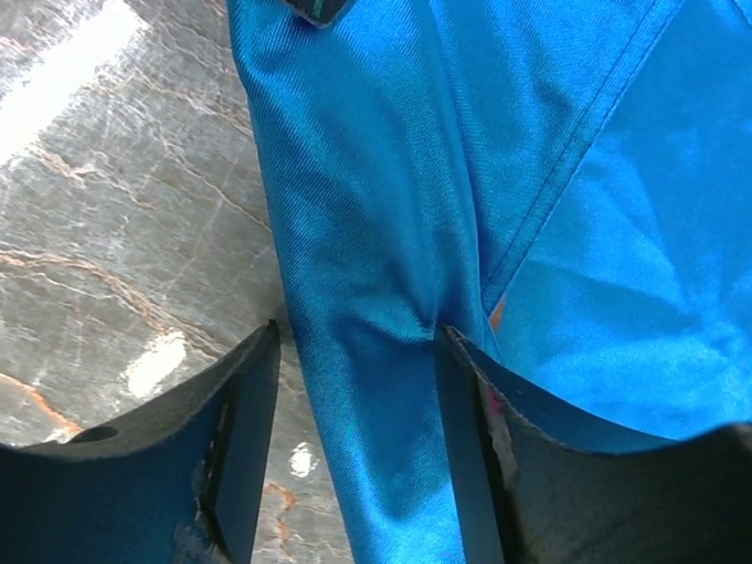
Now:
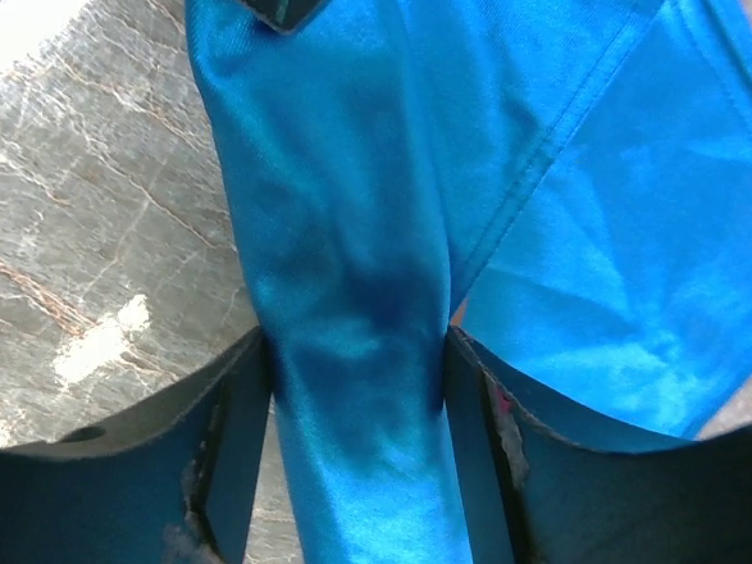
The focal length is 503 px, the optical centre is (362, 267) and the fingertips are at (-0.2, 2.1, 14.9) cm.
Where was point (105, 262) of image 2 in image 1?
[185, 260]
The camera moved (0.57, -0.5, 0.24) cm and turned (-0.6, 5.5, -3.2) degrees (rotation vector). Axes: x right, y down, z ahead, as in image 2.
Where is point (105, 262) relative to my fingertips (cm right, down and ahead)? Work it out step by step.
Same point in image 1: (185, 260)
Lens distortion: small
Without the rotation = (185, 260) rotated by (0.6, -5.5, 3.2) degrees = (129, 243)
Parallax in x = 129 − 105 = 24 px
Pixels from centre = 129 − 362 = -233 px
Depth = (focal length × move right − pixels from centre × move ahead) ÷ parallax = (503 × 0.57 − (-233) × 0.24) ÷ 24 = (286.71 − (-55.92)) ÷ 24 = 342.63 ÷ 24 = 14.3 cm
Right of the camera = (x − centre x) × depth ÷ focal length = (105 − 362) × 14.3 ÷ 503 = -7.3 cm
Down from the camera = (y − centre y) × depth ÷ focal length = (262 − 267) × 14.3 ÷ 503 = -0.1 cm
Offset = (right, down, depth) − fingertips = (-7.3, -0.1, 14.3) − (-0.2, 2.1, 14.9) = (-7.1, -2.2, -0.6) cm
Between the fingers? no
